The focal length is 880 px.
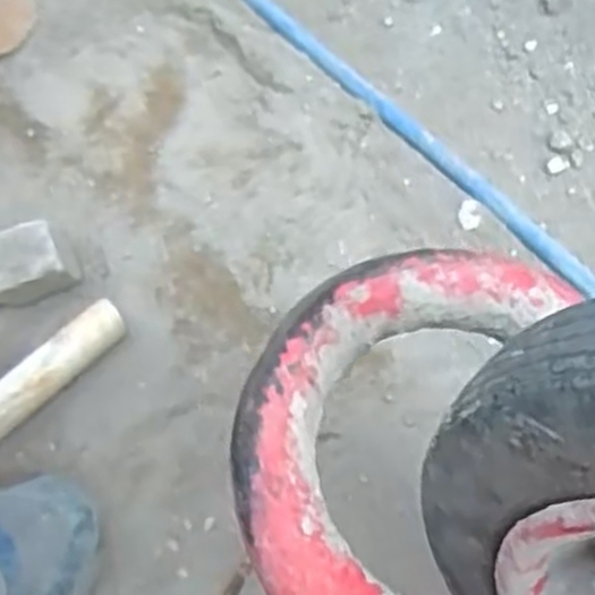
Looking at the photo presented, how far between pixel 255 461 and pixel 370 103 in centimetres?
55.3

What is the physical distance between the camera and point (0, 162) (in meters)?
0.766

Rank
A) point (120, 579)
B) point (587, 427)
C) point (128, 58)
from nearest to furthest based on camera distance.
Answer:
1. point (587, 427)
2. point (120, 579)
3. point (128, 58)

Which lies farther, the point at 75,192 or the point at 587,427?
the point at 75,192

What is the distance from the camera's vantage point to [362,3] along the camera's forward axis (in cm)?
83.6

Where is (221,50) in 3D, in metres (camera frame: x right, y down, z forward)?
(-0.067, -0.221, 0.811)

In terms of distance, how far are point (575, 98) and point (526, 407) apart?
2.068 ft

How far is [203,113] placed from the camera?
2.579 feet

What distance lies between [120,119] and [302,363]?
0.545m

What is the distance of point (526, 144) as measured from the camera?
30.61 inches

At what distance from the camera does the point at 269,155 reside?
75.9 cm

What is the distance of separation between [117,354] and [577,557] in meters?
0.452

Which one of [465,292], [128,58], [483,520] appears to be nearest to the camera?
[483,520]

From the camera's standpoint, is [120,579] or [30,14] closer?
[120,579]

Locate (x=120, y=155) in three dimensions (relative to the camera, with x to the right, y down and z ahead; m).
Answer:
(-0.148, -0.119, 0.767)

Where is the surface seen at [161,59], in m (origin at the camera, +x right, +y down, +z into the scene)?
(-0.121, -0.214, 0.817)

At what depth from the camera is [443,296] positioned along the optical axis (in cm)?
31.9

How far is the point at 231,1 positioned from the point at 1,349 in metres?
0.384

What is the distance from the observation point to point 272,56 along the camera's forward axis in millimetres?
800

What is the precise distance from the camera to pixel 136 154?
30.17 inches

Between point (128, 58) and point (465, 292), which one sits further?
point (128, 58)

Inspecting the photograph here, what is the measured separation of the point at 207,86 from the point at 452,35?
0.755 ft

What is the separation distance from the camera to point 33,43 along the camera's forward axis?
0.819m
